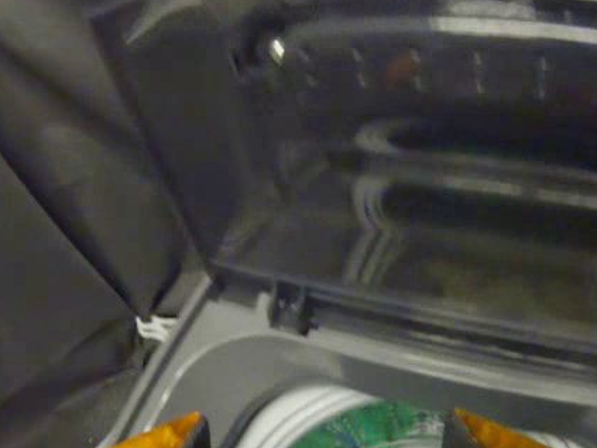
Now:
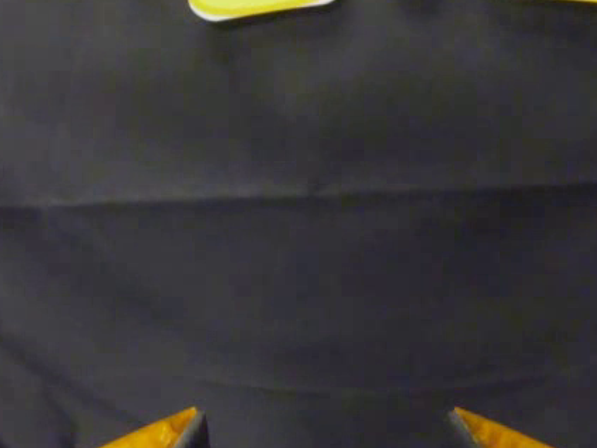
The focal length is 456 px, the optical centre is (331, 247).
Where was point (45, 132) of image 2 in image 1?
out of view
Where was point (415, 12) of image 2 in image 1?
out of view
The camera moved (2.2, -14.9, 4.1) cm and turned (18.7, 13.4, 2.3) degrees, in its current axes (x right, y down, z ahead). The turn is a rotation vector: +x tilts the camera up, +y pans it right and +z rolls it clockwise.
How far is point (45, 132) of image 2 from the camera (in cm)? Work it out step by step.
Same point in image 1: out of view, so can't triangulate
Depth by eye ≈ 37.7 cm
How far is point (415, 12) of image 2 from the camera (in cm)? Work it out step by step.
Same point in image 1: out of view, so can't triangulate
Depth by eye ≈ 28.5 cm
